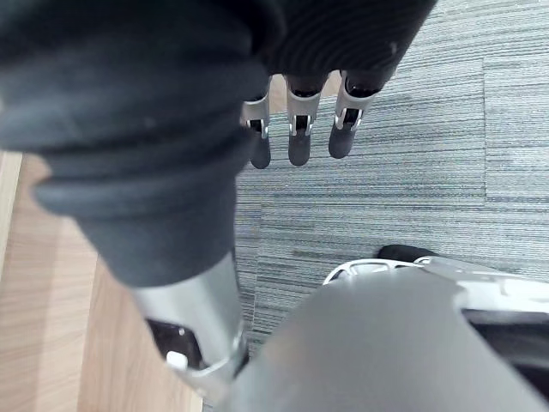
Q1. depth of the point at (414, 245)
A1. 0.538 m

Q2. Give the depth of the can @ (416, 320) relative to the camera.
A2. no can visible

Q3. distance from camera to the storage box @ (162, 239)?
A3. storage box not found

